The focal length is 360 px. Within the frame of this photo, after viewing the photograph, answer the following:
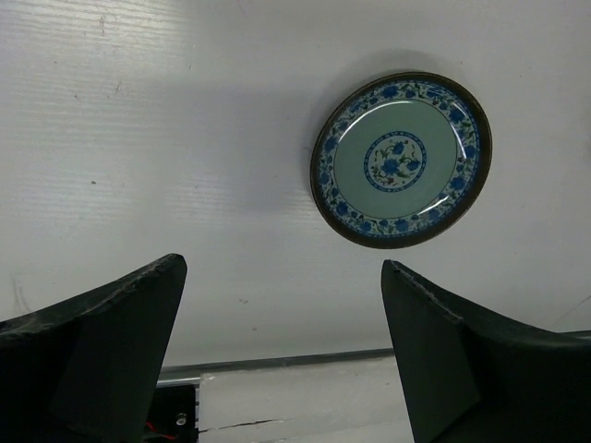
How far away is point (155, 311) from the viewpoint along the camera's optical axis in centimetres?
12.3

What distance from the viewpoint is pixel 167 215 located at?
29.3cm

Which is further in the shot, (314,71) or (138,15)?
(314,71)

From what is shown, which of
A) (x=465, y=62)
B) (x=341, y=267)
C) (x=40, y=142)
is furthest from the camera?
(x=341, y=267)

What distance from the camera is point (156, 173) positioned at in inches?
10.85

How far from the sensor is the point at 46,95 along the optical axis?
235 millimetres

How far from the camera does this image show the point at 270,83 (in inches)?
10.36

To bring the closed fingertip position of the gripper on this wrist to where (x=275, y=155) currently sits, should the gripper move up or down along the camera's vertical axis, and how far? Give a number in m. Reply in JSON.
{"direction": "up", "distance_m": 0.072}

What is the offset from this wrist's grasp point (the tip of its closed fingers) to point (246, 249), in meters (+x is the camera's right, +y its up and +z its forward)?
(-0.038, -0.006, 0.177)

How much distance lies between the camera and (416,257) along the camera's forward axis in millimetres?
379

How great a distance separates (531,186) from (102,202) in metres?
0.40

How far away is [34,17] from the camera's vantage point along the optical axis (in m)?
0.21

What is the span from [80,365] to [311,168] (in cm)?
23.3

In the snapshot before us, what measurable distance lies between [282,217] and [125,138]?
137 millimetres

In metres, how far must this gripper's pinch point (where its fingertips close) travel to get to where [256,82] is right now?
0.17

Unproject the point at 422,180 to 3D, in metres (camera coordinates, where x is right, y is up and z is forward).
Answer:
(0.115, 0.040, 0.327)

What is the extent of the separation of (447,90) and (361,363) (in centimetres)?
31.3

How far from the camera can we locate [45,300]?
304 mm

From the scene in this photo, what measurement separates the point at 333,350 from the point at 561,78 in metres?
0.35

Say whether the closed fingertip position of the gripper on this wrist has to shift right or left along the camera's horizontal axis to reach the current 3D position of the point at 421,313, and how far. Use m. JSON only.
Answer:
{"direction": "right", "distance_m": 0.041}

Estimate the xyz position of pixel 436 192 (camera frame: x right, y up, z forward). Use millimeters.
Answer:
(130, 30, 333)

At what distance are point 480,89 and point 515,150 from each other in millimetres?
79

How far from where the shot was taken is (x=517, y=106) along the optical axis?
319mm

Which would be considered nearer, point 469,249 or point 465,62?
point 465,62

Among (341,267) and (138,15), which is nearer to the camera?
(138,15)

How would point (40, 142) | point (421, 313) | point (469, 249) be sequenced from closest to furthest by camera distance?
point (421, 313) < point (40, 142) < point (469, 249)

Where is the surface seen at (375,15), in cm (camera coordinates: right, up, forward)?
(5.7, 15.0, 25.7)
